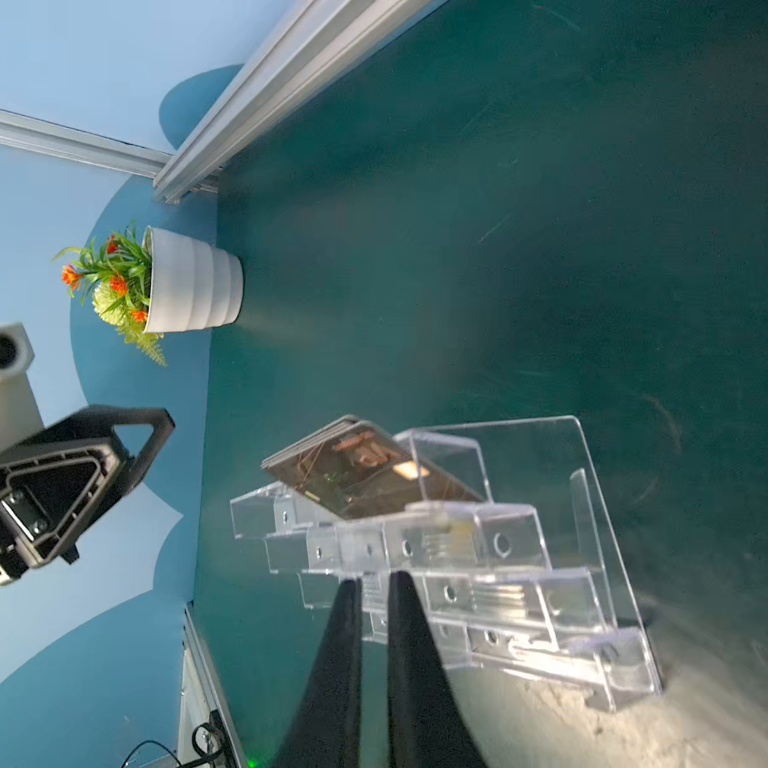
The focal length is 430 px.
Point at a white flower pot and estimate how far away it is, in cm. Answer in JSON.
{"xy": [195, 270], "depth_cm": 54.5}
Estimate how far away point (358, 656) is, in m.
0.07
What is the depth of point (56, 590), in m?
0.70
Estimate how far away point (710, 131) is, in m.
0.16
